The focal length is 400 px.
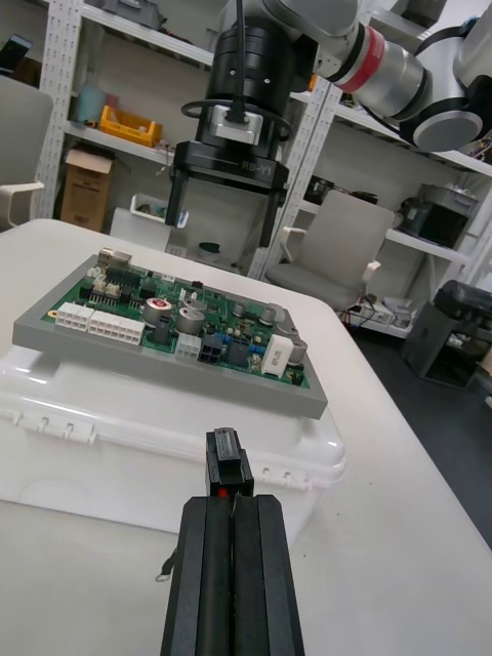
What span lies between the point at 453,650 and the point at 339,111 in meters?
2.54

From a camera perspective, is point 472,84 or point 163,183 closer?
point 472,84

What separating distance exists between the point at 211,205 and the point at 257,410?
2605mm

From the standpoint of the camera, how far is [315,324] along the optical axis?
0.87 metres

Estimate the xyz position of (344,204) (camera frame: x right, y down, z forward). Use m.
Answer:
(0.564, -0.675, 2.213)

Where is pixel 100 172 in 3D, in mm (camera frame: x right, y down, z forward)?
(-811, -884, 2292)

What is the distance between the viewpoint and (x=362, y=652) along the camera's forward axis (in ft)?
0.89

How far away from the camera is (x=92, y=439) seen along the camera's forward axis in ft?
0.81

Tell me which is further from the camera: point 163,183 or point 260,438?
point 163,183

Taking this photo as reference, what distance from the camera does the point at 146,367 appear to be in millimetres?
239

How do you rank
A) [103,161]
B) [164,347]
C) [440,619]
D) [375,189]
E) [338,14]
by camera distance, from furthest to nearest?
[375,189]
[103,161]
[338,14]
[440,619]
[164,347]

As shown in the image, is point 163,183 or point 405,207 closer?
point 163,183

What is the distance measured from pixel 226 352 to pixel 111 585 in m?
0.17

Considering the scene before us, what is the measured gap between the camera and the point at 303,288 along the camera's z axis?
2150 millimetres

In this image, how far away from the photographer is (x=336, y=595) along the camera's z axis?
11.91 inches

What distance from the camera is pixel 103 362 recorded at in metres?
0.24

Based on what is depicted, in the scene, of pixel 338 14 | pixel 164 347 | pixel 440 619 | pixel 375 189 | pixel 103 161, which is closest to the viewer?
pixel 164 347

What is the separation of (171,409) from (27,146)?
4.741 ft

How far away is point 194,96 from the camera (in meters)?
2.47

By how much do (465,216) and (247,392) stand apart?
3.03m

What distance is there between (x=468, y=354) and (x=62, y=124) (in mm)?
2989

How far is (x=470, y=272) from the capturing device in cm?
290.1

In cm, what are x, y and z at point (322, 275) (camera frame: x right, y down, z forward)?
(44.5, -28.7, 224.6)
